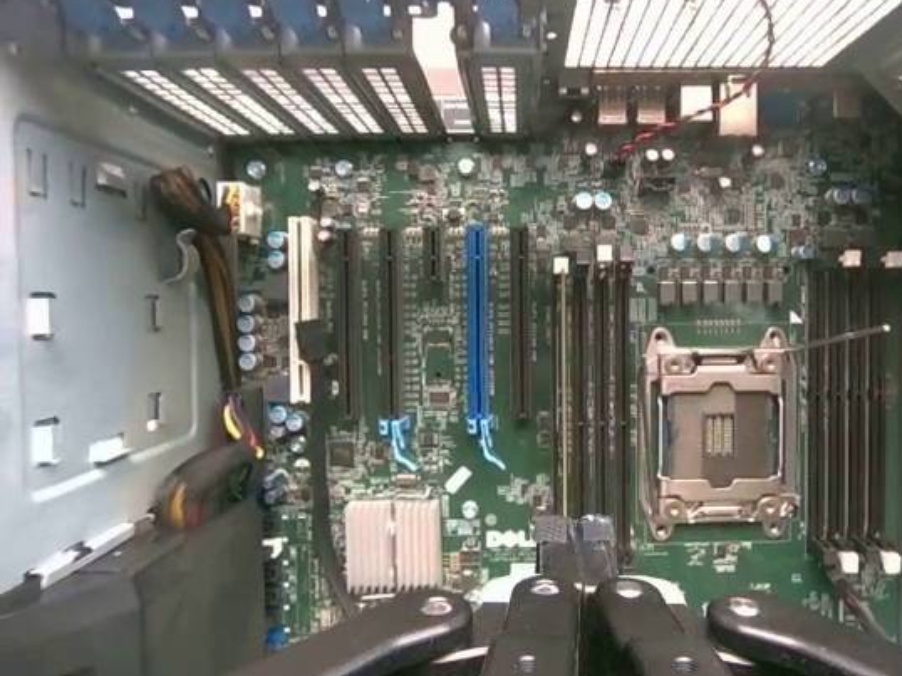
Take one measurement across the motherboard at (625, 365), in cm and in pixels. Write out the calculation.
True size ≈ 31.7 cm
Endpoints: (245, 372), (897, 361)
Apparent size = √((897 − 245)² + (372 − 361)²) = 652 px
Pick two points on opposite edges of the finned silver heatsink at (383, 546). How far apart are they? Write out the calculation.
True size ≈ 4.5 cm
Endpoints: (346, 547), (442, 545)
Apparent size = √((442 − 346)² + (547 − 545)²) = 96 px
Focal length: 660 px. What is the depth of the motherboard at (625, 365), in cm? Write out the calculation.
Depth = focal length × true size ÷ apparent size = 660 × 31.7 ÷ 652 = 32.1 cm
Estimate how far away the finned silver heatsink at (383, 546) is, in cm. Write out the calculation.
Depth = focal length × true size ÷ apparent size = 660 × 4.5 ÷ 96 = 30.9 cm
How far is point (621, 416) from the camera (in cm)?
31.7
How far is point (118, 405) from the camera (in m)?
0.233
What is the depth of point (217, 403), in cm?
30.8
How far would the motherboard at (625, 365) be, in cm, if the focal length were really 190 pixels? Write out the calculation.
Depth = focal length × true size ÷ apparent size = 190 × 31.7 ÷ 652 = 9.2 cm
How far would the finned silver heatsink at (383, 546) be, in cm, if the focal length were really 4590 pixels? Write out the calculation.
Depth = focal length × true size ÷ apparent size = 4590 × 4.5 ÷ 96 = 215.2 cm
